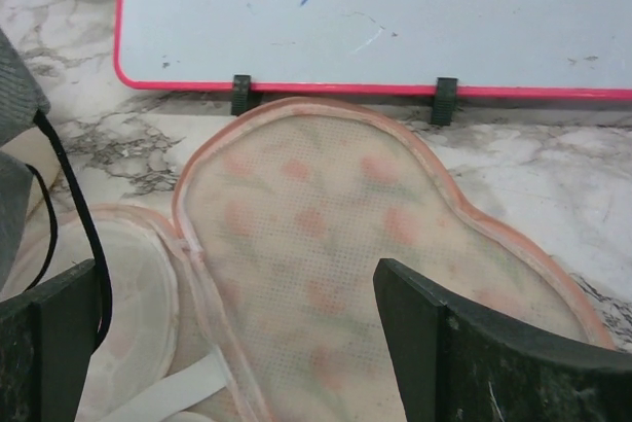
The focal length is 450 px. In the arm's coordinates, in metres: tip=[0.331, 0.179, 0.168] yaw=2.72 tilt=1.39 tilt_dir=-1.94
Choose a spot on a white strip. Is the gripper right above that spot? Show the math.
White strip: at (189, 385)
Where the gripper would land: (316, 356)
Offset right in the image ~ -0.084 m
Offset up in the image ~ -0.013 m
Image right, in the arm's axes = (cos(yaw), sin(yaw)) = (cos(2.72), sin(2.72)) = (-0.912, 0.409)
Image up, in the arm's axes = (-sin(yaw), cos(yaw)) = (-0.409, -0.912)
Move = offset right * image right + offset up * image up = -0.084 * (-0.912, 0.409) + (-0.013) * (-0.409, -0.912) = (0.082, -0.022) m
New position = tip + move = (0.331, 0.179) + (0.082, -0.022) = (0.413, 0.157) m
Length of the move = sqrt(0.082**2 + (-0.022)**2) = 0.085 m
Lined up (within 0.02 m)? 0.085 >= 0.02, so no
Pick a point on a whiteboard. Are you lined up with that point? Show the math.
Whiteboard: at (567, 30)
Where the gripper would land: (316, 356)
Offset right in the image ~ 0.180 m
Offset up in the image ~ 0.174 m
Image right, in the arm's axes = (cos(yaw), sin(yaw)) = (cos(2.72), sin(2.72)) = (-0.912, 0.409)
Image up, in the arm's axes = (-sin(yaw), cos(yaw)) = (-0.409, -0.912)
Move = offset right * image right + offset up * image up = 0.180 * (-0.912, 0.409) + 0.174 * (-0.409, -0.912) = (-0.235, -0.085) m
New position = tip + move = (0.331, 0.179) + (-0.235, -0.085) = (0.096, 0.094) m
Length of the move = sqrt((-0.235)**2 + (-0.085)**2) = 0.250 m
Lined up (within 0.02 m)? 0.250 >= 0.02, so no
